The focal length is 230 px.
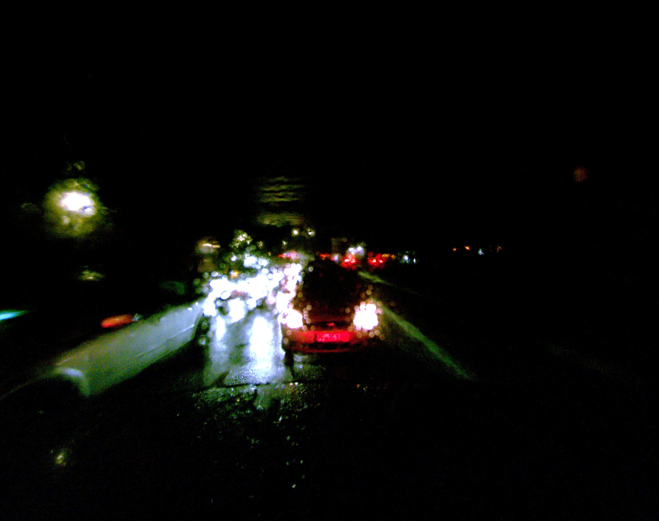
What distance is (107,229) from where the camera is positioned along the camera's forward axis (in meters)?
12.5

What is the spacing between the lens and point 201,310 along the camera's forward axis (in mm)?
4334

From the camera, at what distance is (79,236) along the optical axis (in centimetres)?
1107

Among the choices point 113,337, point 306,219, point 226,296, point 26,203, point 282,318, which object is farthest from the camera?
point 306,219

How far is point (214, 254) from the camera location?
960 inches

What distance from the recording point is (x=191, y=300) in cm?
428

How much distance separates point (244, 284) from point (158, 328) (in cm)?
507

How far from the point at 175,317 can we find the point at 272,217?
15764 mm

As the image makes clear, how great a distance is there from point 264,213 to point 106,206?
9089 millimetres

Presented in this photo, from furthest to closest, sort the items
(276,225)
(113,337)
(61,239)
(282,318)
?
1. (276,225)
2. (61,239)
3. (282,318)
4. (113,337)

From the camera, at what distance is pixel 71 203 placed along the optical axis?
34.9 ft

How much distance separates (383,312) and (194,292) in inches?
191

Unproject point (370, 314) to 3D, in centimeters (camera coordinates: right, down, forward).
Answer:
(68, 87, 394)

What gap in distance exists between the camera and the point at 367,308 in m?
4.02

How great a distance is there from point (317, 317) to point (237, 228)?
2248cm

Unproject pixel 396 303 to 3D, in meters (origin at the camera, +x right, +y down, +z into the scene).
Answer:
(2.26, 1.37, 7.91)

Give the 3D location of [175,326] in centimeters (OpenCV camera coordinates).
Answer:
(-239, 97, 355)

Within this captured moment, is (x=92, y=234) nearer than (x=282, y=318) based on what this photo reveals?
No

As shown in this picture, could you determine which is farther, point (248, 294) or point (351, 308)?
point (248, 294)

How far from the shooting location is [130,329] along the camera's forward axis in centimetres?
263

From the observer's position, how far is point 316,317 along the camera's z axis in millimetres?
3648

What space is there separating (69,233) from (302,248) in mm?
58511
